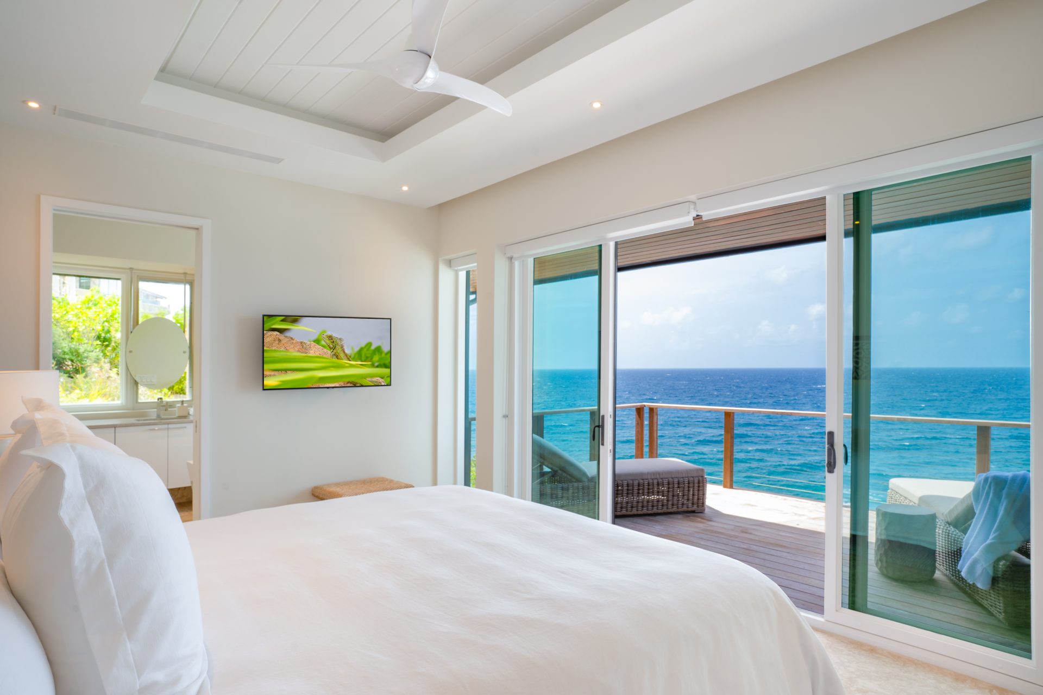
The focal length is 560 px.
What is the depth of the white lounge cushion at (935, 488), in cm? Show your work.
Endpoints: (888, 486), (971, 489)
Actual size ≈ 35.7 cm
Apparent size = √((971 − 888)² + (489 − 486)²) = 83 px
Distance = focal length × actual size ÷ apparent size = 560 × 35.7 ÷ 83 = 240.9 cm
